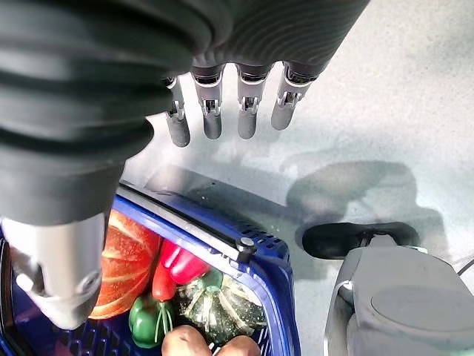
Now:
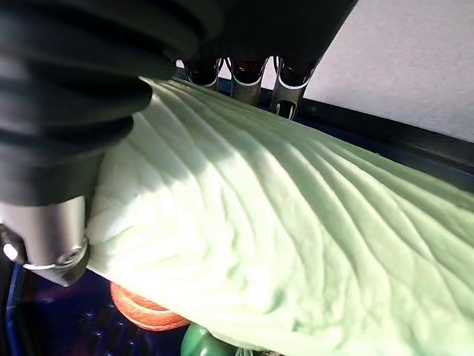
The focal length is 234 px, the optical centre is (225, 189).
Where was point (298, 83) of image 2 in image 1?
on the gripper
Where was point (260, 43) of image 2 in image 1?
on the gripper
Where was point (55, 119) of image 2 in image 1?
on the gripper
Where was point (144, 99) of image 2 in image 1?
on the gripper
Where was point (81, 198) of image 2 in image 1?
on the gripper
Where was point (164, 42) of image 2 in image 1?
on the gripper
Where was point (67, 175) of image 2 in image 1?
on the gripper
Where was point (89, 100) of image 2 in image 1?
on the gripper
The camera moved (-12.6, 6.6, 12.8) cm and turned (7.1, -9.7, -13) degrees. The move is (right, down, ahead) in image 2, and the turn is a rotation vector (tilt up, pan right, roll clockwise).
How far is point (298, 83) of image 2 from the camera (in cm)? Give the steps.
Match in image 1: it moves with the camera, so can't triangulate
Depth by eye ≈ 12.6 cm
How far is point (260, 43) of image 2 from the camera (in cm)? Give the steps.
Match in image 1: it moves with the camera, so can't triangulate
Depth by eye ≈ 8.8 cm
